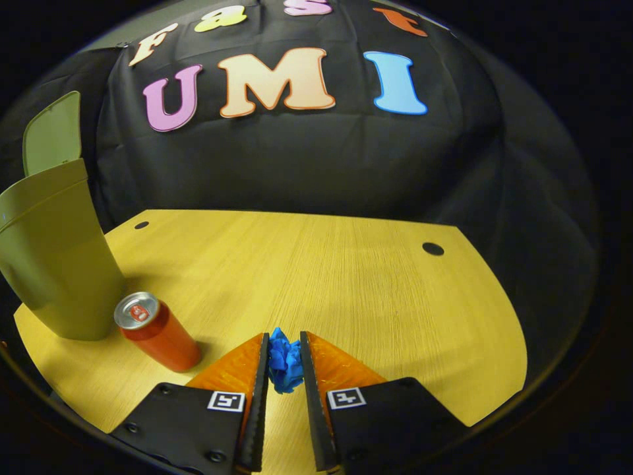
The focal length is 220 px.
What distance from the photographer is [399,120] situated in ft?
1.78

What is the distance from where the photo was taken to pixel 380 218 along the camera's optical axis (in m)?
0.71

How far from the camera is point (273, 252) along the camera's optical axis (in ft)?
1.39

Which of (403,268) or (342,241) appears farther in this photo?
(342,241)

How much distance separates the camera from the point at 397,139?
57.4 centimetres

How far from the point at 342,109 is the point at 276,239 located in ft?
1.58

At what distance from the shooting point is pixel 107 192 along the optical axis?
0.73 m

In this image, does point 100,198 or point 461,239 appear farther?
point 100,198

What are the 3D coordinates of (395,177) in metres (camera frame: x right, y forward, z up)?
(0.254, 0.633, 0.219)

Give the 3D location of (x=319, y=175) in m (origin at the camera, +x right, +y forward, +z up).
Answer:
(0.015, 0.652, 0.221)

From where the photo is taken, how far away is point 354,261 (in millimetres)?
399

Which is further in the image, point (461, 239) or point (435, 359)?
point (461, 239)

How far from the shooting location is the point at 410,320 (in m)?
0.27

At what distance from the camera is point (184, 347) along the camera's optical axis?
165 mm

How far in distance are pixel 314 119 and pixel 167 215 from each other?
2.014 feet

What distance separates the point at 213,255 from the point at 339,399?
1.345 ft

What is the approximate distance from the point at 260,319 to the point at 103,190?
1242 mm

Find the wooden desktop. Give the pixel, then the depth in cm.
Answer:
(336, 264), 39.1 cm
